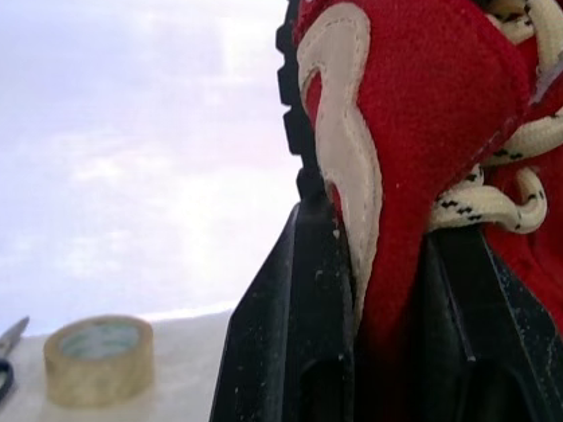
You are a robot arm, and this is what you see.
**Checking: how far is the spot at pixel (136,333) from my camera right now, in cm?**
About 57.8 centimeters.

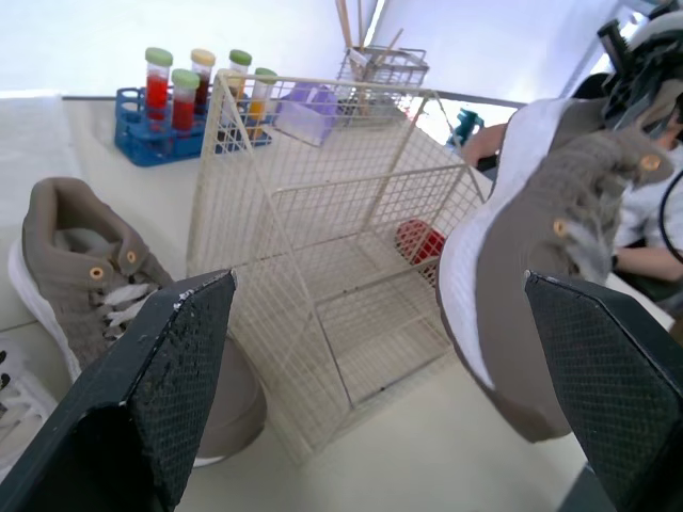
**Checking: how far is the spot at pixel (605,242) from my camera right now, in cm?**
About 24.6 centimeters.

